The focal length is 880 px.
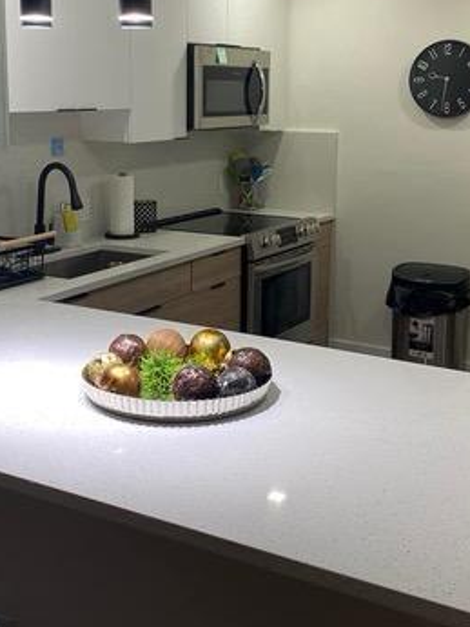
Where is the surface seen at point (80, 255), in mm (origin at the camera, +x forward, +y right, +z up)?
(3748, -661, 249)

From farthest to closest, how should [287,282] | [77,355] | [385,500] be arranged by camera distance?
[287,282] → [77,355] → [385,500]

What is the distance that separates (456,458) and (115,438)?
2.12 feet

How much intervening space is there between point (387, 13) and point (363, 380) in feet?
10.5

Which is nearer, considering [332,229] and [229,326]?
[229,326]

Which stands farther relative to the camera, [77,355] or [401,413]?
[77,355]

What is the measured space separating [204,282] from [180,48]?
1104 millimetres

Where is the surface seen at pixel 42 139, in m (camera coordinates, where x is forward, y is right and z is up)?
(3.69, -0.82, 0.74)

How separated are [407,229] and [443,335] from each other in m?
0.68

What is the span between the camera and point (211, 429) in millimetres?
1803

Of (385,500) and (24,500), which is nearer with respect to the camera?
(385,500)

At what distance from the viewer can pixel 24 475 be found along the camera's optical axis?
5.13ft

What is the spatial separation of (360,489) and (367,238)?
363cm

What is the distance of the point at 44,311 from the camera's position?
2725 mm

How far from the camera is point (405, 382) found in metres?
2.12

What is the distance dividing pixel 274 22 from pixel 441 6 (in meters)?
0.90

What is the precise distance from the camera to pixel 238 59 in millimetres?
4417

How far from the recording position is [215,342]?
202 cm

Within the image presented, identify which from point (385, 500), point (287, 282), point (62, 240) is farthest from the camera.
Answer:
point (287, 282)

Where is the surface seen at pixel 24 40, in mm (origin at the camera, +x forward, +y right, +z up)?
(3041, -750, 969)

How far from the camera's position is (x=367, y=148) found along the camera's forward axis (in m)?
4.95

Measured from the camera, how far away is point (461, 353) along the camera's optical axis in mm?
4796

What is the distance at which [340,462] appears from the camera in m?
1.65
